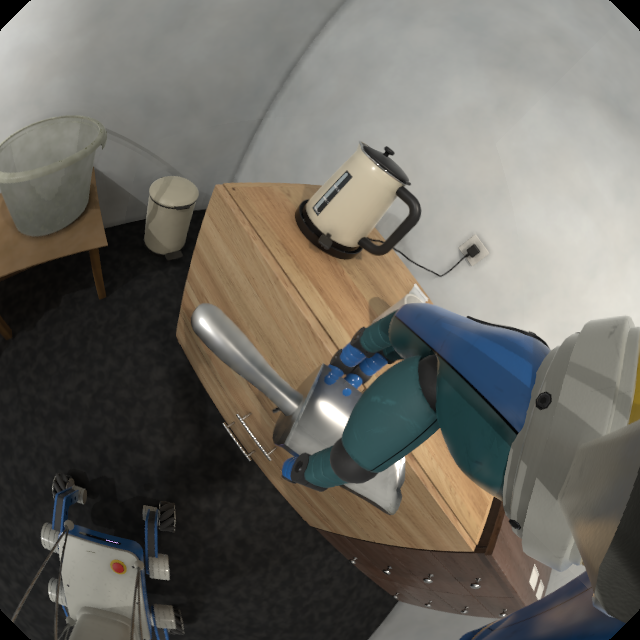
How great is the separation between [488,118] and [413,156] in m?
0.327

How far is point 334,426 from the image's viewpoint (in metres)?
0.189

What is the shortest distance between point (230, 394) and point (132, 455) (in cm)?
51.4

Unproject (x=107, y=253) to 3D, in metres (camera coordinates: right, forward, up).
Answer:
(-1.104, 1.003, 0.346)

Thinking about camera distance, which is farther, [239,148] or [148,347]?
[239,148]

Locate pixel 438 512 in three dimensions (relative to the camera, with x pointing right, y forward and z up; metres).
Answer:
(0.235, 0.378, -0.381)

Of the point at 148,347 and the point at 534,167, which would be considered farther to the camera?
the point at 148,347

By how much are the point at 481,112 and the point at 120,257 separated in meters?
1.694

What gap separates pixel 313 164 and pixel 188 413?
122.8 centimetres

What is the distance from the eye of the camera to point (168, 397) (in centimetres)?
91.5

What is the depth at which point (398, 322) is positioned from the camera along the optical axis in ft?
0.390

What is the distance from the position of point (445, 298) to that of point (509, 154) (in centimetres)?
59.2

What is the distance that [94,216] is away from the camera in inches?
25.21

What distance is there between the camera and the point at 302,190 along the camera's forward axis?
2.077 ft

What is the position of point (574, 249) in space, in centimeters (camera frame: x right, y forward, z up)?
(82.6, 53.2, 22.9)

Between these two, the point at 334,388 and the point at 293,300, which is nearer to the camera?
the point at 334,388

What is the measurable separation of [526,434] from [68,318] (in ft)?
4.486

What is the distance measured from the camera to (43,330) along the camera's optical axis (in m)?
0.667

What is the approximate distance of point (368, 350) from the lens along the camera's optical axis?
0.541 feet

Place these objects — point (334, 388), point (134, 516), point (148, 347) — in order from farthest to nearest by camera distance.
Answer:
point (148, 347) > point (134, 516) > point (334, 388)

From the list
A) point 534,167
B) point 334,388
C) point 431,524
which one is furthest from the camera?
point 534,167

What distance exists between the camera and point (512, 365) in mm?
52

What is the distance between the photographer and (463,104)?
0.579 meters
